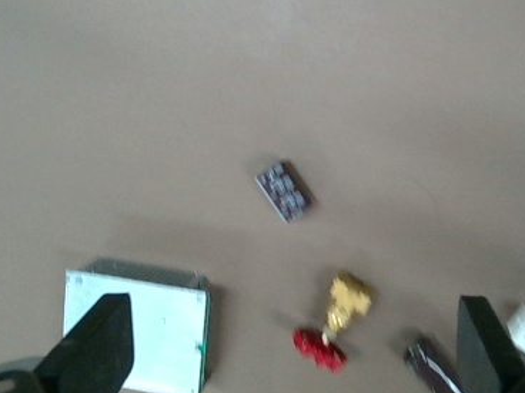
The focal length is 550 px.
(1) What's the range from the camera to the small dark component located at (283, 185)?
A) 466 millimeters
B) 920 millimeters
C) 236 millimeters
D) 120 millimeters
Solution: A) 466 millimeters
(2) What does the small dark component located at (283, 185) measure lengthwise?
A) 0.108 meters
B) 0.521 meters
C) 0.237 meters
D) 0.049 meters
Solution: D) 0.049 meters
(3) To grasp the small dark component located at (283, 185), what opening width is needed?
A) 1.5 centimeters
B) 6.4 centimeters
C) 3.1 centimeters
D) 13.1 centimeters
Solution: C) 3.1 centimeters
